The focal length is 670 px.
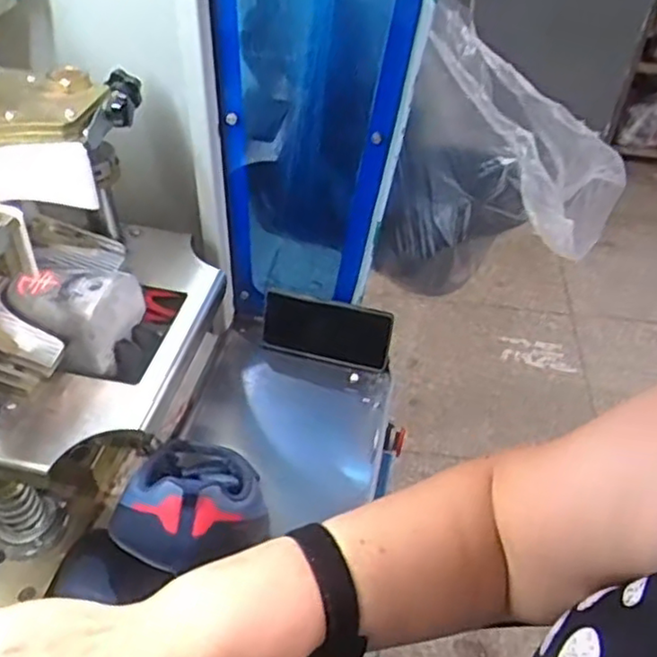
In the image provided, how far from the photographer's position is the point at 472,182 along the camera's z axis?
686 mm

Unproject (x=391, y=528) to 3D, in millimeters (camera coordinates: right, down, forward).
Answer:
(36, 114, 383)

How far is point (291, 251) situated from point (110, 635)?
22.44 inches

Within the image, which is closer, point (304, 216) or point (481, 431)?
point (304, 216)

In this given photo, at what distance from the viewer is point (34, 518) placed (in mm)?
642

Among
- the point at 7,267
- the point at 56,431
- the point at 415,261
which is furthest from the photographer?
the point at 415,261

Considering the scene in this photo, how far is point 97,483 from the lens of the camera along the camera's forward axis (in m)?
0.71

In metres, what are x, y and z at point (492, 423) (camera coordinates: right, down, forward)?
(0.439, 0.254, 1.793)

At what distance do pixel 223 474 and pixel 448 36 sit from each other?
44.0cm

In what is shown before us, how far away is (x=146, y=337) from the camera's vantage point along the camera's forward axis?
0.65 m

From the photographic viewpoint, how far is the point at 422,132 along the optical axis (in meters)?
0.82

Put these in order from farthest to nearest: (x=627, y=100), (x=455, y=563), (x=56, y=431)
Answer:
(x=627, y=100)
(x=56, y=431)
(x=455, y=563)

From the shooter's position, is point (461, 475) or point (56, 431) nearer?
point (461, 475)

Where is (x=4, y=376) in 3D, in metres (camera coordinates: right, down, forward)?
(-0.266, 0.039, 0.549)

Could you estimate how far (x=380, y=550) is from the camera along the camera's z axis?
0.37 m

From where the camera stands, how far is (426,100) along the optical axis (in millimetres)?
744

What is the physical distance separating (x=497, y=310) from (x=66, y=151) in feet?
5.62

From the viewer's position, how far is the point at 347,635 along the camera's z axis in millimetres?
365

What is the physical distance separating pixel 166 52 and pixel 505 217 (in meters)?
0.39

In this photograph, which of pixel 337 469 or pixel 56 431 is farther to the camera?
pixel 337 469

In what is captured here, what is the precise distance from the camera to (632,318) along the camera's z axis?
209.5 cm

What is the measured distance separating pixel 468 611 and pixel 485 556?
41mm

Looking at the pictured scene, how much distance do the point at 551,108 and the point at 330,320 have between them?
0.35 meters
